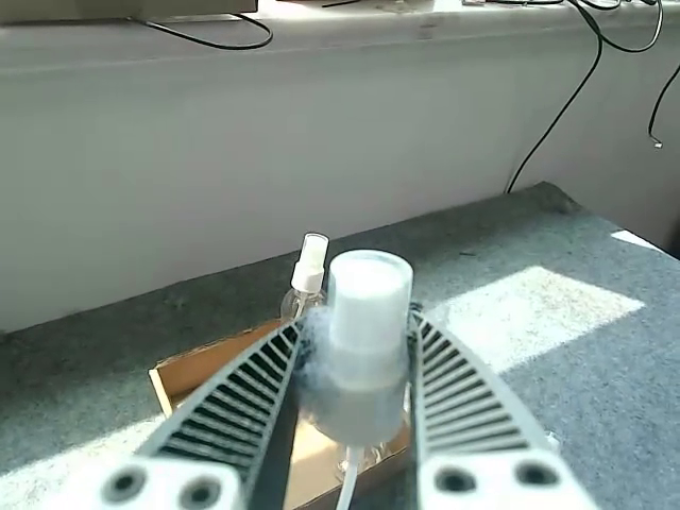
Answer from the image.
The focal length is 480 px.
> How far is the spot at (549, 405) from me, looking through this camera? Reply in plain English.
The spot at (549, 405) sits about 16.4 inches away.
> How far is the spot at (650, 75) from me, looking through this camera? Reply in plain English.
The spot at (650, 75) sits about 29.7 inches away.
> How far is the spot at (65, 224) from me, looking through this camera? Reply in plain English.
The spot at (65, 224) sits about 16.6 inches away.
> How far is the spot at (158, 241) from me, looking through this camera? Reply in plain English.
The spot at (158, 241) sits about 18.8 inches away.
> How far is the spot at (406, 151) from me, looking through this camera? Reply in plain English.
The spot at (406, 151) sits about 22.8 inches away.
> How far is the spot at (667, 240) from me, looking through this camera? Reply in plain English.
The spot at (667, 240) sits about 46.5 inches away.
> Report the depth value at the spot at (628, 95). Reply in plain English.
It's about 29.7 inches away.
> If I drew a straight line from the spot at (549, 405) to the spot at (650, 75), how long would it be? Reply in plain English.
Approximately 24.3 inches.
